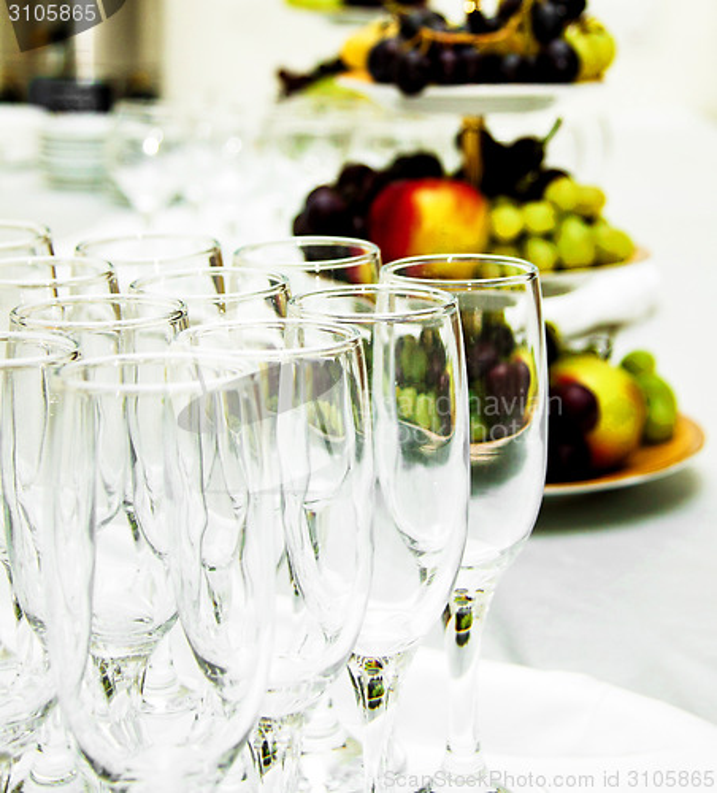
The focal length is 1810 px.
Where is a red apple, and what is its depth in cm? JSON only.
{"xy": [429, 219], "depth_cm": 104.1}
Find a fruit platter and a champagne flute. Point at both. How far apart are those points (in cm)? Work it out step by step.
Fruit platter: pixel (471, 208), depth ≈ 105.8 cm
Champagne flute: pixel (319, 275), depth ≈ 75.3 cm
Gap in the image plane ≈ 10.2 cm
Depth gap = 105.8 - 75.3 = 30.5 cm
Straight-line distance = √(gap in the image plane² + depth gap²) = √(10.2² + 30.5²) = 32.2 cm
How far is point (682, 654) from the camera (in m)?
0.805
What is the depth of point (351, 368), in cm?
61.1
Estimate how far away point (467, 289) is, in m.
0.688
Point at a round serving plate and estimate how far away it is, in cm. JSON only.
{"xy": [470, 95], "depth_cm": 110.6}
